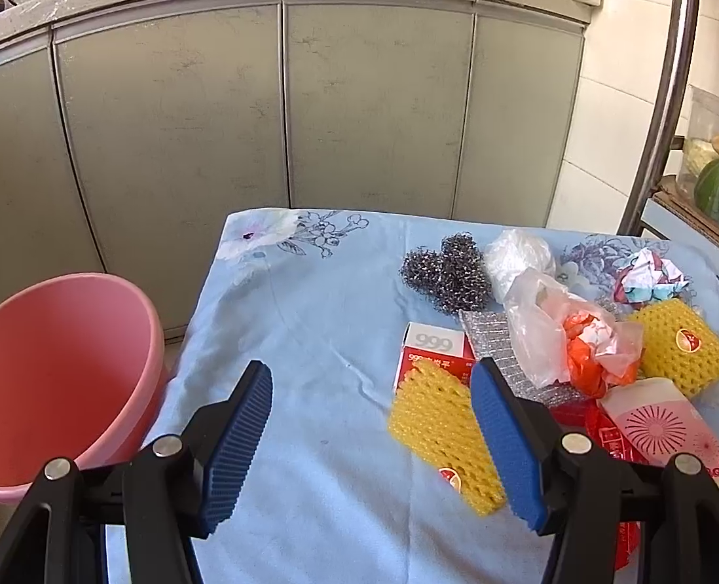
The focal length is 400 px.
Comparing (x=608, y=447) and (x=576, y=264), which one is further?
(x=576, y=264)

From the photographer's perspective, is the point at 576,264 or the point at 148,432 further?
the point at 576,264

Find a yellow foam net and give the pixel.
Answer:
[445,437]

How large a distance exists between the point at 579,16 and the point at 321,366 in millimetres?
1024

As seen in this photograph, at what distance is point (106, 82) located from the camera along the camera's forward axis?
0.496m

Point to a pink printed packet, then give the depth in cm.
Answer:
(665,429), 14.4 cm

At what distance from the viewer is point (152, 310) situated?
0.278 m

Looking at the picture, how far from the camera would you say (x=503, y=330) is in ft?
0.737

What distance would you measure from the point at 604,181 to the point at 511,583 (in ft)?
3.406

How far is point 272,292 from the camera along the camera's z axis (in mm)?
314

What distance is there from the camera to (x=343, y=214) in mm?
382

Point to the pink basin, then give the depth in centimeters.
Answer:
[48,378], 31.9 centimeters

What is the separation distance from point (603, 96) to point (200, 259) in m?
1.034

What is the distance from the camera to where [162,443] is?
7.6 cm

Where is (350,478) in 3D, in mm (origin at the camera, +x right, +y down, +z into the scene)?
(-5, 101, 202)

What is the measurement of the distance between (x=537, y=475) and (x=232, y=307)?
257 mm

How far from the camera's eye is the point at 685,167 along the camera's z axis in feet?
1.305

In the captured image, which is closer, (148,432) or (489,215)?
(148,432)

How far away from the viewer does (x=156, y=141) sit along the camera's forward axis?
59.7cm

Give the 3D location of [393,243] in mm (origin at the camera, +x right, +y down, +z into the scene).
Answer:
(31, -44, 368)
